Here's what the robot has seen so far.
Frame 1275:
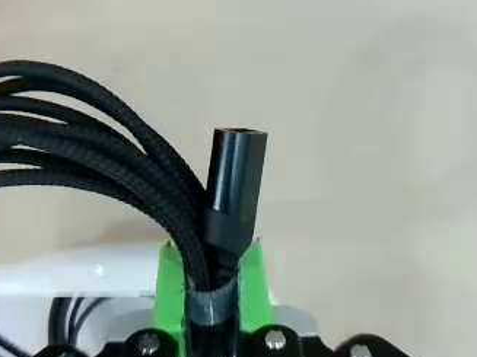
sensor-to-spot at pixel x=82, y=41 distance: 34.4 cm
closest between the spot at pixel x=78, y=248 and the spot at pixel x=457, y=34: The spot at pixel x=457, y=34
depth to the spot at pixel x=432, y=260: 34.6 cm
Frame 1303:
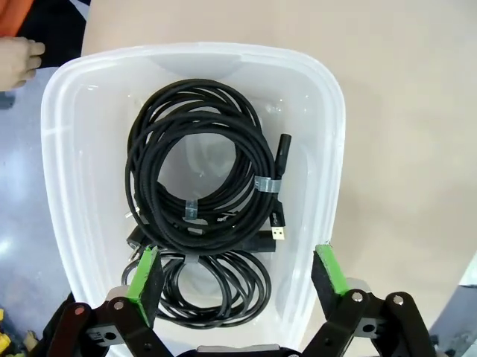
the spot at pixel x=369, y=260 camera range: 31.1 cm
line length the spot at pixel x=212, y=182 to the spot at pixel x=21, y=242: 202.0 cm
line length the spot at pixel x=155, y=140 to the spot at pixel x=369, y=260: 29.1 cm
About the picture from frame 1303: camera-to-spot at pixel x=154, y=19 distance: 23.5 cm
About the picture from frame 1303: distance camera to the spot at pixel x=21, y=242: 149.1 cm
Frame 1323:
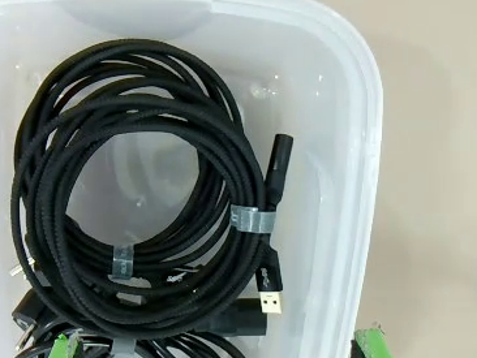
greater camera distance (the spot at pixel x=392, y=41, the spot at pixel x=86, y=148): The spot at pixel x=392, y=41
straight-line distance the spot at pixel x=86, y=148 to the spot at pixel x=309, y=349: 13.8 cm
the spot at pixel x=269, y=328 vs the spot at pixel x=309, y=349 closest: The spot at pixel x=309, y=349
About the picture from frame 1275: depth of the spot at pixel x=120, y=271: 25.2 cm
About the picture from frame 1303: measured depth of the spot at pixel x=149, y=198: 20.8 cm
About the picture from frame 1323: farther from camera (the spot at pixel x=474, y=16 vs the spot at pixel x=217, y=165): The spot at pixel x=474, y=16
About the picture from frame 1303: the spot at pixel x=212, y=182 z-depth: 27.9 cm
